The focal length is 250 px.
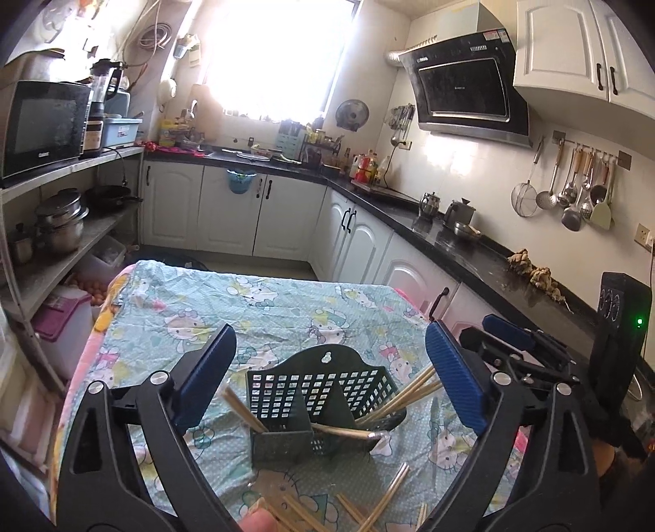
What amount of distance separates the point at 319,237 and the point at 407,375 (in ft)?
4.41

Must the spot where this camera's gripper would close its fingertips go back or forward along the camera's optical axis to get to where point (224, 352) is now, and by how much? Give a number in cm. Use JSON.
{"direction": "back", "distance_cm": 3.4}

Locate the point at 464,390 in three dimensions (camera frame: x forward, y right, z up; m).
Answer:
(0.075, 0.051, -0.048)

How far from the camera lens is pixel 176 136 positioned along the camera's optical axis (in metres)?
1.48

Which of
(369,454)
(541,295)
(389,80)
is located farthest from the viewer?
(389,80)

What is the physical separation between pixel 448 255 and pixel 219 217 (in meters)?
1.37

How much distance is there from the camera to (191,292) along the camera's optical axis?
48.9cm

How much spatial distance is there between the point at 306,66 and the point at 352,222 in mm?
1578

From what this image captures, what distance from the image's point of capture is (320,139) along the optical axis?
6.302 ft

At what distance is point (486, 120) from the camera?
0.96 metres

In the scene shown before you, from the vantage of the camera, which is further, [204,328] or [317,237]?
[317,237]

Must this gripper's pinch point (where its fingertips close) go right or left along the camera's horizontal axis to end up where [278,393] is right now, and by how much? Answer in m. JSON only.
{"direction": "left", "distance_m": 0.058}

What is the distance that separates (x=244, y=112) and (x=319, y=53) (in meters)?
0.87

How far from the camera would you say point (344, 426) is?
242mm

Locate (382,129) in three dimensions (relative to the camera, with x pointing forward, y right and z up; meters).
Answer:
(2.049, 0.505, 1.198)

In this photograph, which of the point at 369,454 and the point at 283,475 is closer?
the point at 283,475

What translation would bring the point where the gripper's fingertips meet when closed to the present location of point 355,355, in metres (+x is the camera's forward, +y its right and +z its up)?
(0.144, 0.032, -0.074)

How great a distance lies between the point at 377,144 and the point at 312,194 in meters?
0.95

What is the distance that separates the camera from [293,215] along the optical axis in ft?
5.50

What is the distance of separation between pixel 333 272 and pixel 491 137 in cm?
118.2

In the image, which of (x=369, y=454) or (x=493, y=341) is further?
(x=369, y=454)

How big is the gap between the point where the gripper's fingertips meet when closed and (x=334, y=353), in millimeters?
148

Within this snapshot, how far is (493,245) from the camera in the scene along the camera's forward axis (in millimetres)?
1046

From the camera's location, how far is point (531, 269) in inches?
28.97

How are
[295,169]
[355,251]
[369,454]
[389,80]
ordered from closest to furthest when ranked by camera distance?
[369,454]
[355,251]
[295,169]
[389,80]

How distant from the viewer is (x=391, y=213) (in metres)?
1.04

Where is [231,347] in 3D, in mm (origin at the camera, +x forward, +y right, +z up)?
(103, -43, -39)
